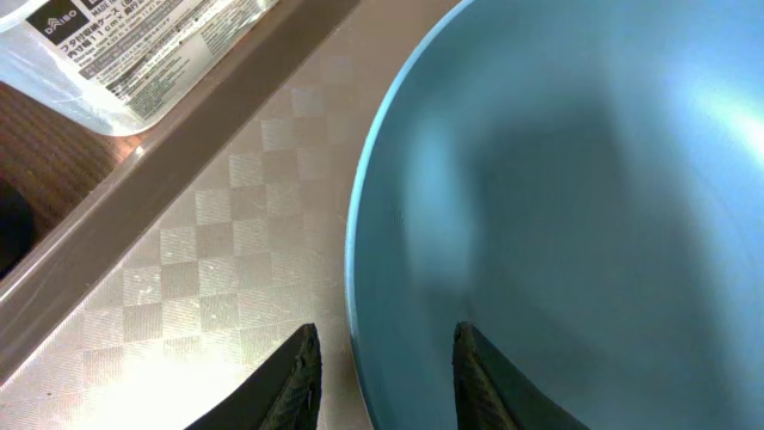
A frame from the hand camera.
The blue plate @ [555, 219] sits 92 mm from the gripper's fingertips.
